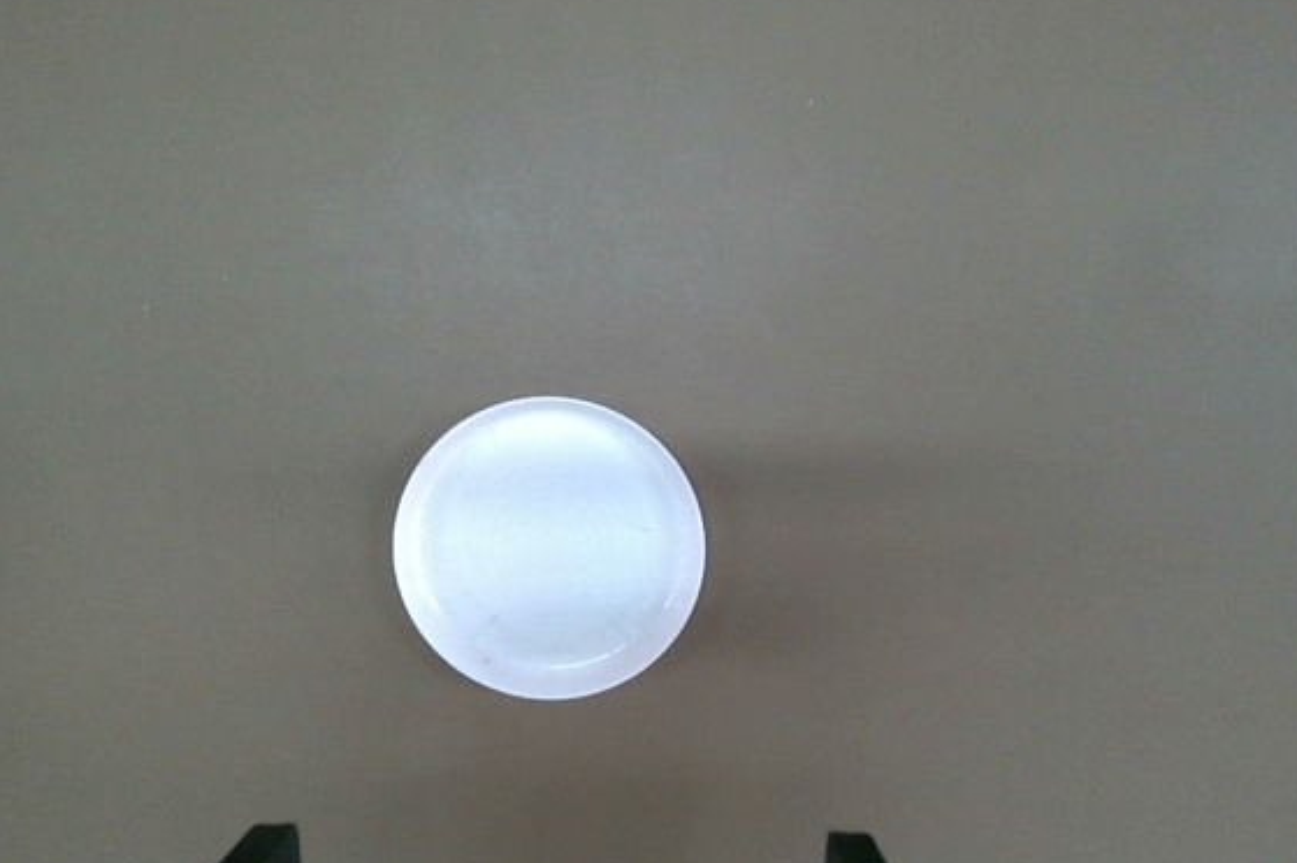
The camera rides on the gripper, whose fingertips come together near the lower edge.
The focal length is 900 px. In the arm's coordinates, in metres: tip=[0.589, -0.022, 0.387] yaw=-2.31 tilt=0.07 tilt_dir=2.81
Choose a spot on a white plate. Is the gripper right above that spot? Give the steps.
White plate: pixel (548, 534)
Going straight down, the gripper lands at: (588, 511)
Offset right in the image ≈ -0.025 m
Offset up in the image ≈ -0.014 m
Image right, in the arm's axes = (cos(yaw), sin(yaw)) = (cos(-2.31), sin(-2.31)) = (-0.674, -0.739)
Image up, in the arm's axes = (-sin(yaw), cos(yaw)) = (0.739, -0.674)
Move = offset right × image right + offset up × image up = -0.025 × (-0.674, -0.739) + (-0.014) × (0.739, -0.674) = (0.007, 0.028) m
New position = tip + move = (0.589, -0.022) + (0.007, 0.028) = (0.596, 0.006) m
Distance to move = √(0.007² + 0.028²) = 0.029 m
Lined up (within 0.02 m)? 0.029 ≥ 0.02, so no
